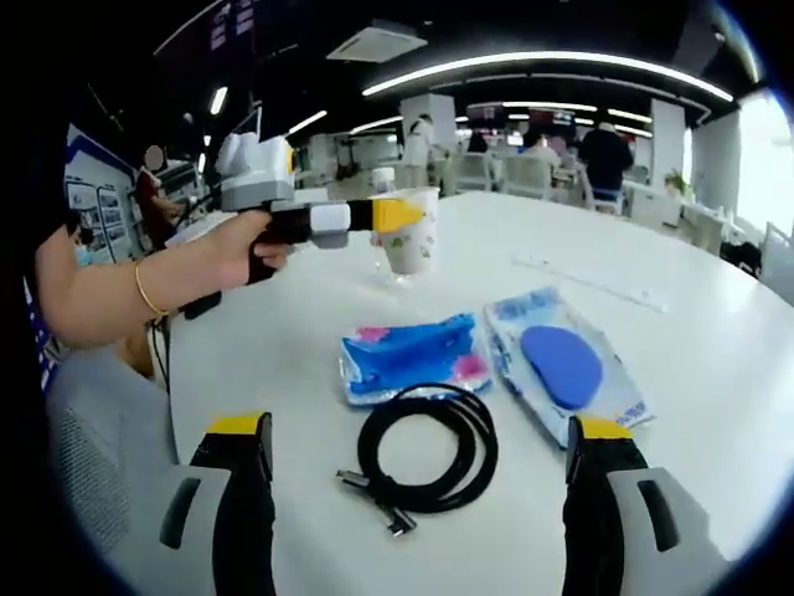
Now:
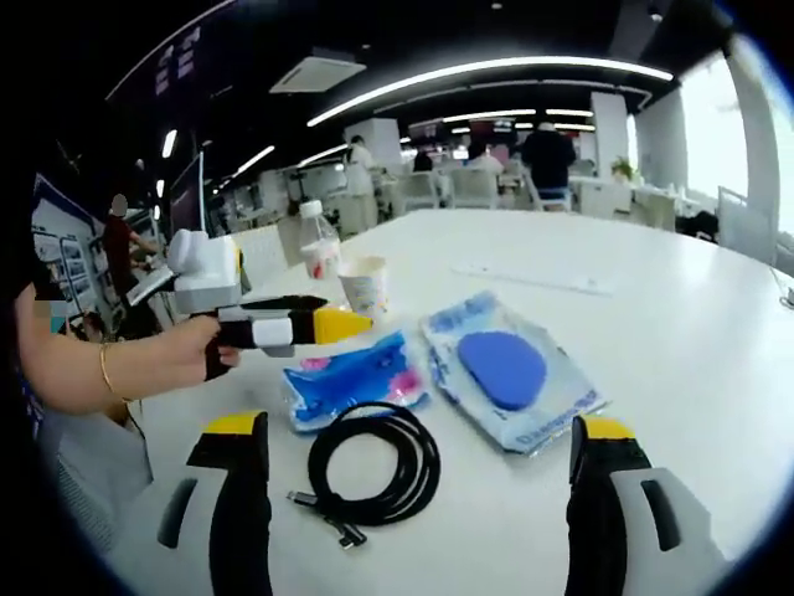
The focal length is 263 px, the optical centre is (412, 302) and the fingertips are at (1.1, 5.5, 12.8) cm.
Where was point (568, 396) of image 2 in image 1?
[620, 404]
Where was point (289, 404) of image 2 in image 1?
[344, 374]
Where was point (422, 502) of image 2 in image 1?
[476, 492]
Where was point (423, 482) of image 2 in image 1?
[479, 471]
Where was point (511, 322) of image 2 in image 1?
[573, 320]
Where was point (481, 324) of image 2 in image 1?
[545, 318]
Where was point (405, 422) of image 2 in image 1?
[465, 408]
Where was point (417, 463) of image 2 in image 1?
[475, 451]
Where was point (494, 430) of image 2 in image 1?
[553, 426]
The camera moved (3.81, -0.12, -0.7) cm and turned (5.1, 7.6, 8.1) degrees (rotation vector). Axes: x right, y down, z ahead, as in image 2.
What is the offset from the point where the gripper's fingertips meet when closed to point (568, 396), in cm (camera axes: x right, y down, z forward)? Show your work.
Same point in image 1: (620, 404)
Lens distortion: too large to triangulate
Depth by eye ≈ 19.2 cm
Right of the camera ≈ 13.8 cm
Down from the camera ≈ 8.3 cm
Offset = (right, down, depth) − fingertips = (13.8, 8.3, 19.2) − (1.1, 5.5, 12.8) = (12.7, 2.8, 6.4) cm
If I closed now, would that point be between the fingertips? no
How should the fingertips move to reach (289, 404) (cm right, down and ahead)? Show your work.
Same point in image 1: (344, 374)
Lens distortion: too large to triangulate
Depth by eye ≈ 22.0 cm
Right of the camera ≈ -11.9 cm
Down from the camera ≈ 9.8 cm
Offset = (right, down, depth) − fingertips = (-11.9, 9.8, 22.0) − (1.1, 5.5, 12.8) = (-13.0, 4.3, 9.2) cm
If I closed now, would that point be between the fingertips? no
